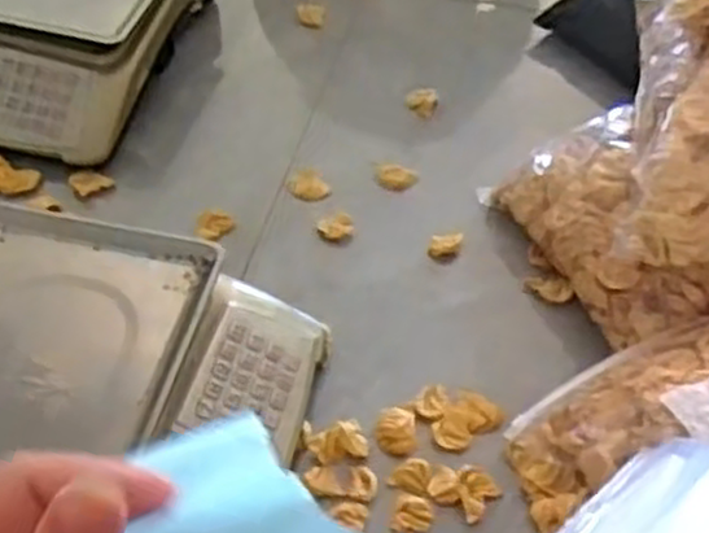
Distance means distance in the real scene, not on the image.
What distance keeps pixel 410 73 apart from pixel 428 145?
0.499ft

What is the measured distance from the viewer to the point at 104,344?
2.588ft

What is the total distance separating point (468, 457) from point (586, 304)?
0.190m

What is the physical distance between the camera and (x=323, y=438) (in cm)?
83.7

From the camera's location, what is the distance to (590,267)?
892mm

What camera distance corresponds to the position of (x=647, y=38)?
39.31 inches

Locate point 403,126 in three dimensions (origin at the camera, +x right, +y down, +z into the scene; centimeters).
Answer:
(5.5, -15.9, 110.1)

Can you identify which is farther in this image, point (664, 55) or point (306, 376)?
point (664, 55)

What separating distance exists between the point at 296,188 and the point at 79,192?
0.243 meters

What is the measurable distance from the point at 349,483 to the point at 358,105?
0.476m

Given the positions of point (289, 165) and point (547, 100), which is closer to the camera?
point (289, 165)

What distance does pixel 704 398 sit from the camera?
75.9 centimetres

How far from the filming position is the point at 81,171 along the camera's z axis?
3.465 ft

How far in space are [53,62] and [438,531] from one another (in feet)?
2.238

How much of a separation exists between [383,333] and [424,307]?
50 mm

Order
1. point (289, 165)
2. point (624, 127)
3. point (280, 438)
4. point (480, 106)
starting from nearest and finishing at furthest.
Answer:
point (280, 438) → point (624, 127) → point (289, 165) → point (480, 106)

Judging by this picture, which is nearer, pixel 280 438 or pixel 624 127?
pixel 280 438

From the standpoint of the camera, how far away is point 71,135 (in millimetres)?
1042

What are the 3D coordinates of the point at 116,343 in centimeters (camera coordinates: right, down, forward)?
(-20.6, 6.6, 79.2)

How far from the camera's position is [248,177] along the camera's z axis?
1.049 metres

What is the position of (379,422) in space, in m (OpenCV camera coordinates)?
(0.022, 0.142, 0.845)

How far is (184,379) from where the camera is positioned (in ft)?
2.565

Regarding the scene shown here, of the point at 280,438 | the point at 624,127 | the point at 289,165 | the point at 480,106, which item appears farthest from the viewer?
the point at 480,106
